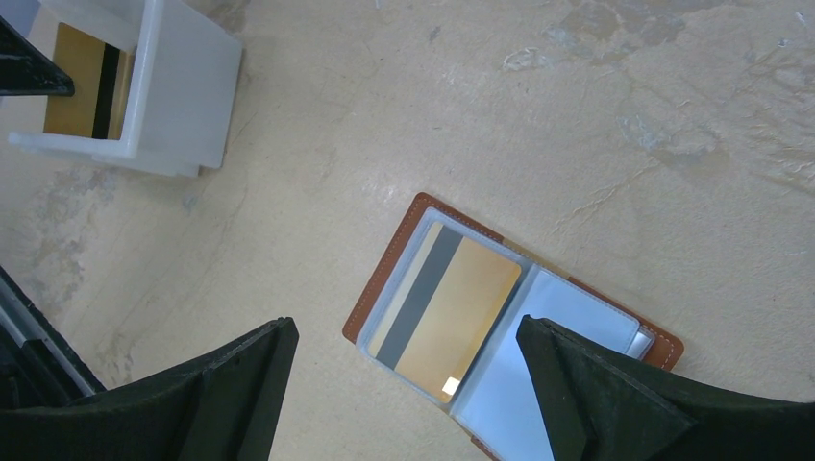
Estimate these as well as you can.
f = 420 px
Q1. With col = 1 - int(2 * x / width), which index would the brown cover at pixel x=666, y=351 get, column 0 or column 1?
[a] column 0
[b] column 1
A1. [a] column 0

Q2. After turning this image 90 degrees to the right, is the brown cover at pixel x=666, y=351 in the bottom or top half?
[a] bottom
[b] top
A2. [a] bottom

